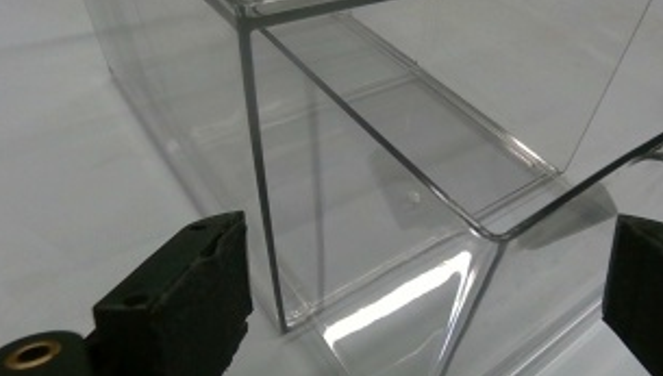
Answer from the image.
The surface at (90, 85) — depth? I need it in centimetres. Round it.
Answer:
The range from the camera to the surface at (90, 85) is 27 cm.
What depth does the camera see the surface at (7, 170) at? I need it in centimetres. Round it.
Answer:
The surface at (7, 170) is at a depth of 22 cm.
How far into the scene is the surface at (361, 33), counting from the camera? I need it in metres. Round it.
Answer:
From the viewpoint of this photo, the surface at (361, 33) is 0.31 m away.
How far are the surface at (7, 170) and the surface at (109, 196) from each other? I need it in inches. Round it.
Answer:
Going straight from the surface at (7, 170) to the surface at (109, 196) covers 2 in.
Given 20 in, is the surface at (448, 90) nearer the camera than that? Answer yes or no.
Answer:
yes
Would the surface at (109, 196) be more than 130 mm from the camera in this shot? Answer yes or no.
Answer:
yes
